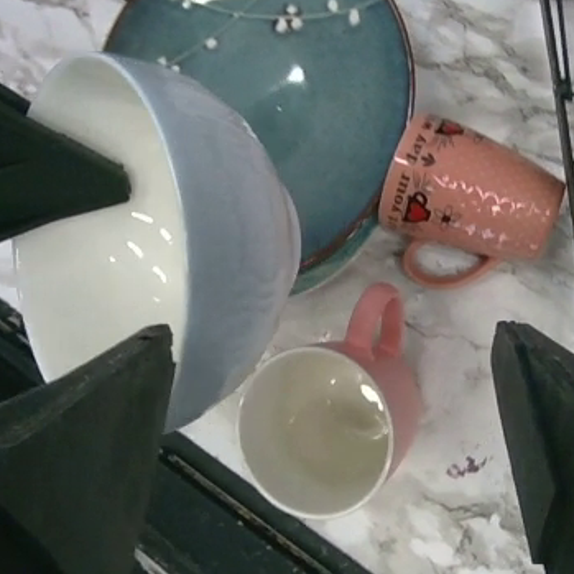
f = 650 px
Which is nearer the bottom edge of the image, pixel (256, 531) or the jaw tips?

Pixel (256, 531).

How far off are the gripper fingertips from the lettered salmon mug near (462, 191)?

~7.8 in.

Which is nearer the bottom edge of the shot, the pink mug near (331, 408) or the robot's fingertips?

The pink mug near (331, 408).

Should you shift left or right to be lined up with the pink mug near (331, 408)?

Left.

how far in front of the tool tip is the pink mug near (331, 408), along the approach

~4.2 in.

